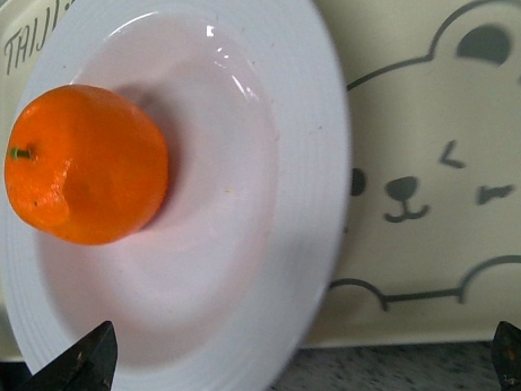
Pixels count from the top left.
With the orange seen at (85,164) as the reference, is the plate seen at (216,41) to its left or right in the image? Right
Would a 95 mm forward shift leave the gripper's fingertips beyond the plate seen at (216,41)? Nope
When the orange seen at (85,164) is moved to the plate seen at (216,41), is the motion up or down in the image? Up
